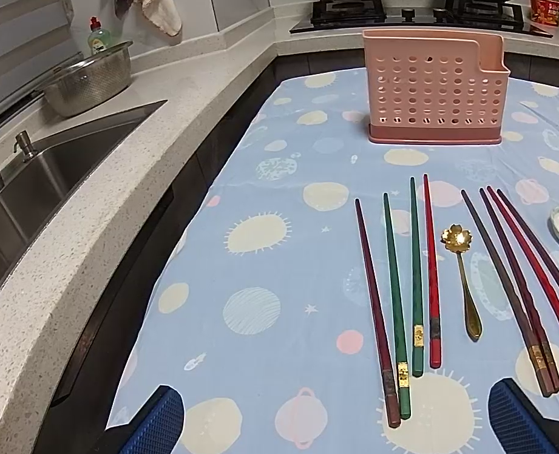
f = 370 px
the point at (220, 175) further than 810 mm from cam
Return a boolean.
False
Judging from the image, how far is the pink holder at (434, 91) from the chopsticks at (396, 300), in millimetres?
Approx. 282 mm
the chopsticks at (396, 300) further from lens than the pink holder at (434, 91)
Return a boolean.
False
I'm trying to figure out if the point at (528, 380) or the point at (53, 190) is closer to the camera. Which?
The point at (528, 380)
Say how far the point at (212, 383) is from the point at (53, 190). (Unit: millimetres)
Approx. 689 mm
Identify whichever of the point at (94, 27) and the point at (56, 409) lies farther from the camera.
The point at (94, 27)
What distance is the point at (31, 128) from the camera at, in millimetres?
Approx. 799 mm
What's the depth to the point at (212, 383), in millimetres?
Approx. 253 mm
